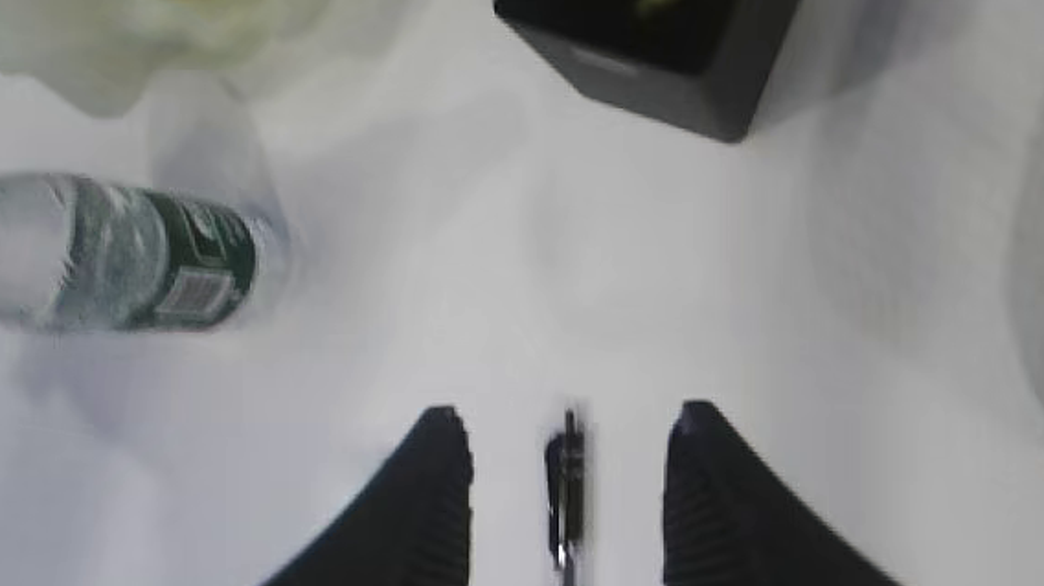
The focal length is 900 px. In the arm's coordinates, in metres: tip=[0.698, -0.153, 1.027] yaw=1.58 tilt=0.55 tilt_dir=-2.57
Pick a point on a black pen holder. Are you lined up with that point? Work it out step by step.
Black pen holder: at (688, 65)
Spot straight below the gripper: (738, 320)
Gap right in the picture ≈ -0.005 m
Gap up in the picture ≈ 0.081 m
Picture right, in the arm's axes = (cos(yaw), sin(yaw)) = (cos(1.58), sin(1.58)) = (-0.009, 1.000)
Picture up, in the arm's axes = (-sin(yaw), cos(yaw)) = (-1.000, -0.009)
Move = gap right × picture right + gap up × picture up = -0.005 × (-0.009, 1.000) + 0.081 × (-1.000, -0.009) = (-0.081, -0.006) m
New position = tip + move = (0.698, -0.153) + (-0.081, -0.006) = (0.617, -0.159) m
Distance to move = √((-0.081)² + (-0.006)²) = 0.081 m
Lined up (within 0.02 m)? 0.081 ≥ 0.02, so no
